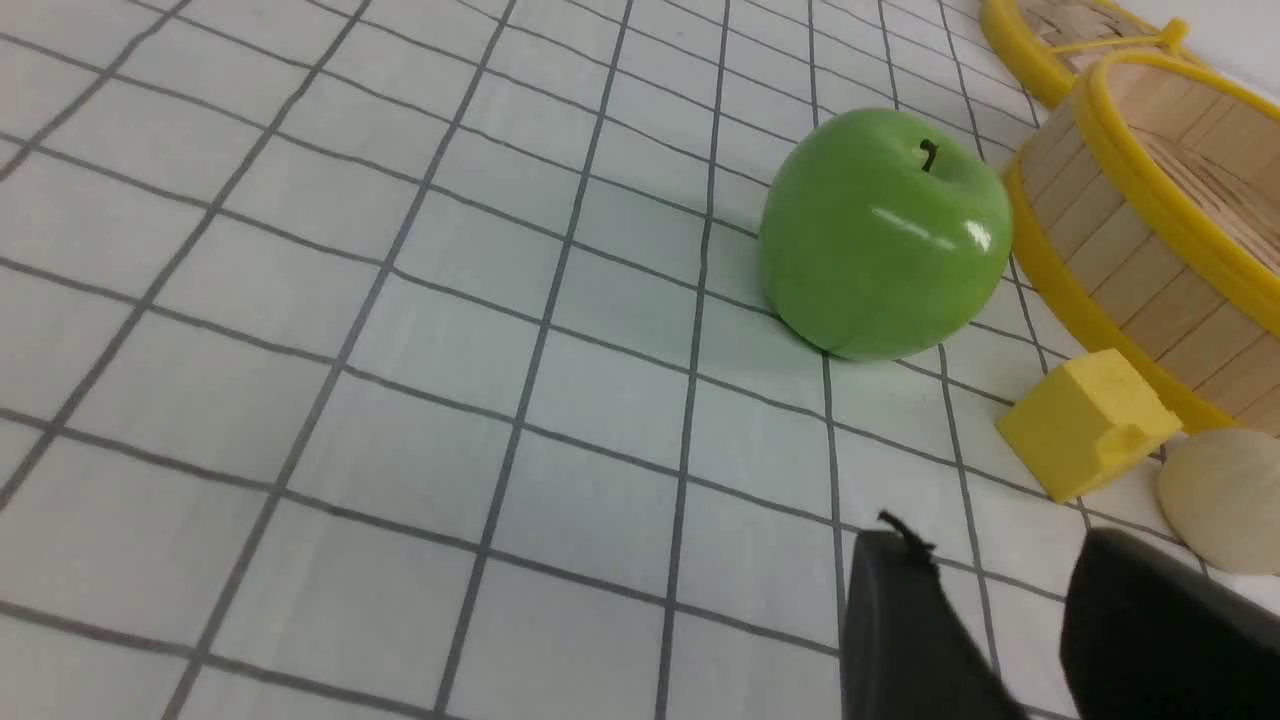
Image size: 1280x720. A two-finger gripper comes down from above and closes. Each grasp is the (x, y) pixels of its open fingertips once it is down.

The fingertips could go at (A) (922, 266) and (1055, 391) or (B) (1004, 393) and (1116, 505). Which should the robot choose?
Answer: B

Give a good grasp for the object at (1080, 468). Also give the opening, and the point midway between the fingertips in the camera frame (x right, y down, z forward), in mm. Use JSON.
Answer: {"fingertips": [[1023, 382], [1123, 503]], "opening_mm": 52, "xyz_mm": [147, 24, 314]}

